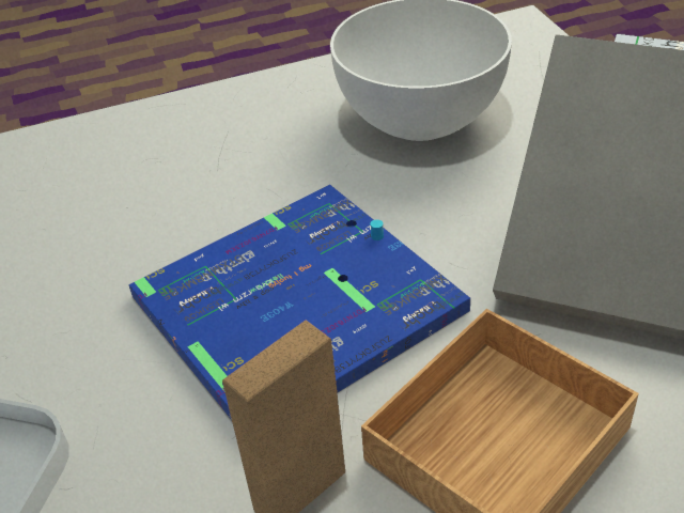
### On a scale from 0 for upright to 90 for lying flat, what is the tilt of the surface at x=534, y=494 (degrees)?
90

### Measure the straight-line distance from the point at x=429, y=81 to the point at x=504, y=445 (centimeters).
44.7

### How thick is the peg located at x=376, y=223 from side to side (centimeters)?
1.1

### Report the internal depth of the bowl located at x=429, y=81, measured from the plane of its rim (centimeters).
8.9

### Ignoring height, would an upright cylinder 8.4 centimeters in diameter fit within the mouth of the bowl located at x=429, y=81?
yes

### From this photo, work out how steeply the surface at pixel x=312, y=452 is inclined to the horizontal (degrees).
90

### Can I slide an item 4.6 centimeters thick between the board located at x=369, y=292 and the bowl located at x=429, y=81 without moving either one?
yes

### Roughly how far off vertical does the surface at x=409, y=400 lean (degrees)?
0

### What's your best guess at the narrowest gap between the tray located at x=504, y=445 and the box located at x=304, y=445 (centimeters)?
1.6

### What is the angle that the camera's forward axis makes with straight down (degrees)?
48

